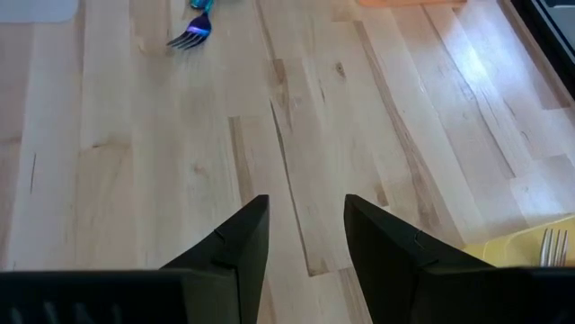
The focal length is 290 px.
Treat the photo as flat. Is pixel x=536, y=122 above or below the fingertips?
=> above
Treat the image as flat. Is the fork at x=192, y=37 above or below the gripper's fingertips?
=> above
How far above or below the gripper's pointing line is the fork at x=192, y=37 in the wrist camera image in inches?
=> up by 2.7
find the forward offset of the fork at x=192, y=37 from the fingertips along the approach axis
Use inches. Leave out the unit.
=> 9.6
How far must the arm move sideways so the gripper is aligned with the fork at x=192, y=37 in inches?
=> left by 4.4
